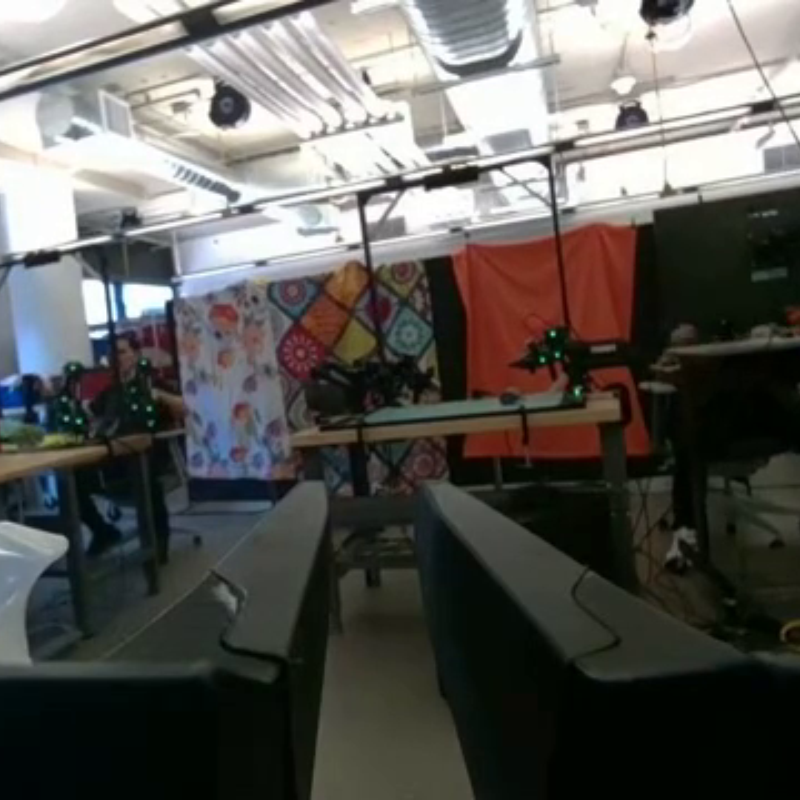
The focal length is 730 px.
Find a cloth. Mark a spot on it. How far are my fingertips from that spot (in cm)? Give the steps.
Where the fingertips would meet: at (391, 520), depth ≈ 10.9 cm
Cloth: at (238, 436), depth ≈ 527.4 cm
Ahead = object depth − fingertip depth = 527.4 − 10.9 = 516.5 cm
Right of the fingertips ≈ -60.8 cm
Down from the fingertips ≈ 26.9 cm
Distance = √(ahead² + right² + down²) = √(516.5² + (-60.8)² + 26.9²) = 520.8 cm
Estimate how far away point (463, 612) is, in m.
0.085
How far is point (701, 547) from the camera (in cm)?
276.7
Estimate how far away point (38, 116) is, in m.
4.421
